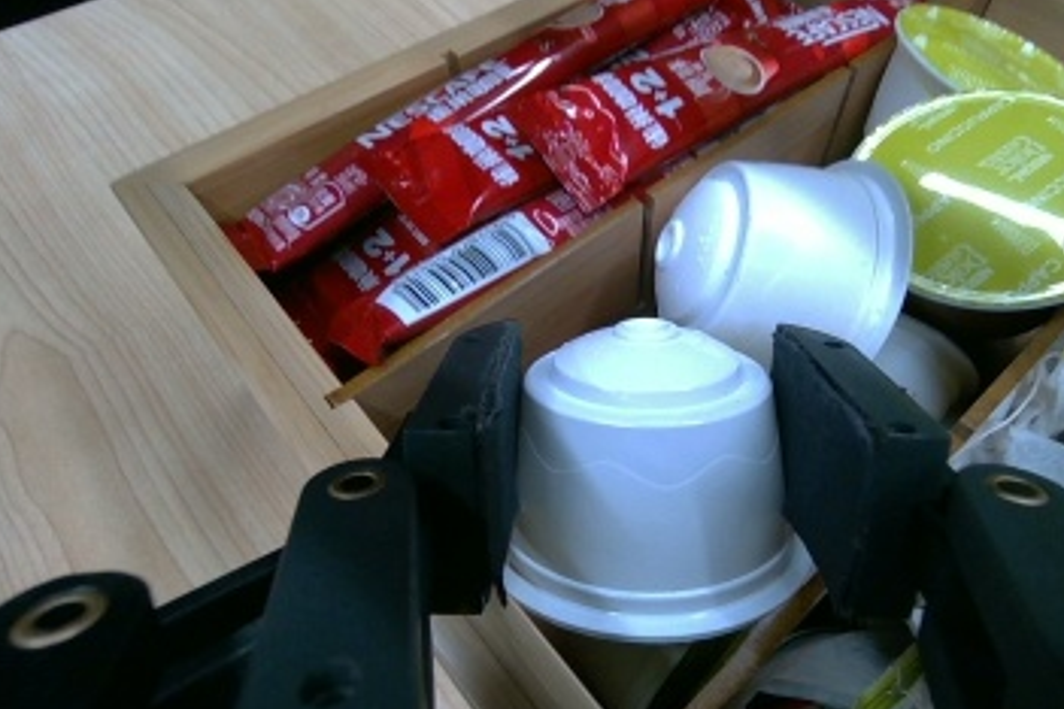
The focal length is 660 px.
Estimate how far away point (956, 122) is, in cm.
13.2
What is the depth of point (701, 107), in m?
0.140
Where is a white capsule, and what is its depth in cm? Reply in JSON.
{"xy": [650, 504], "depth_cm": 7.6}
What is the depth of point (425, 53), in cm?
16.2
